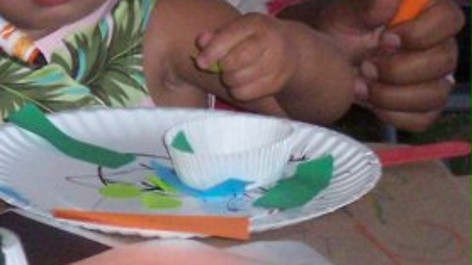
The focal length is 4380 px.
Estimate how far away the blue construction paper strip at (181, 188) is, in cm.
258.0
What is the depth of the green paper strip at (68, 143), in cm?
264.8
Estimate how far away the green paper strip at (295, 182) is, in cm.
257.7
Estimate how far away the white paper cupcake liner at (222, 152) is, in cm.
259.1
